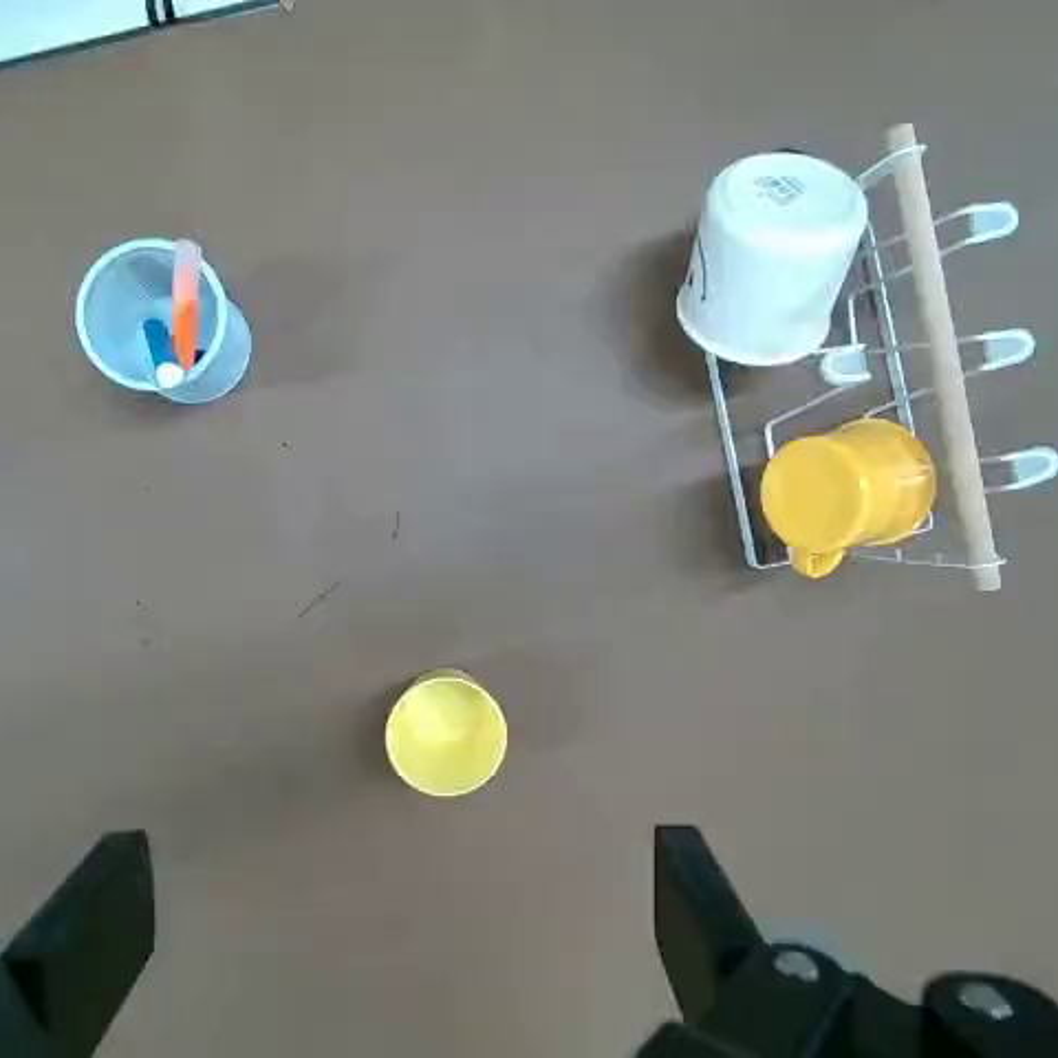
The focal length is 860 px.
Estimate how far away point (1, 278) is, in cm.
60.2
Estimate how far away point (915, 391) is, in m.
0.61
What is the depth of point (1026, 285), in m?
0.61
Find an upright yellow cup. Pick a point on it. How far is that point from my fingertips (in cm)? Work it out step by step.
Where the fingertips would meet: at (410, 832), depth ≈ 15.6 cm
Upright yellow cup: at (448, 735), depth ≈ 60.9 cm
Forward = object depth - fingertip depth = 60.9 - 15.6 = 45.3 cm
Right of the fingertips ≈ 0.3 cm
Down from the fingertips ≈ 9.0 cm
Straight-line distance = sqrt(forward^2 + right^2 + down^2) = sqrt(45.3^2 + 0.3^2 + 9.0^2) = 46.2 cm
